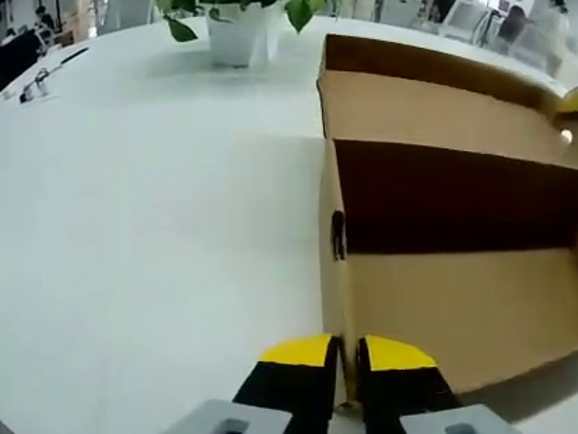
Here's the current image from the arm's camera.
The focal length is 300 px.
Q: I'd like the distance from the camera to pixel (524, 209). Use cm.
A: ~19.6 centimetres
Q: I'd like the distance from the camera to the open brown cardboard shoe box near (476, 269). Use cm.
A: ~19.9 centimetres
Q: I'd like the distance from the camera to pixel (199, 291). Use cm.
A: ~21.6 centimetres
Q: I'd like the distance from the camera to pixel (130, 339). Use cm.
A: ~18.7 centimetres
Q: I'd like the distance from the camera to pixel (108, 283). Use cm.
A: ~21.6 centimetres
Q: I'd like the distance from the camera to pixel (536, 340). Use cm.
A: ~15.3 centimetres
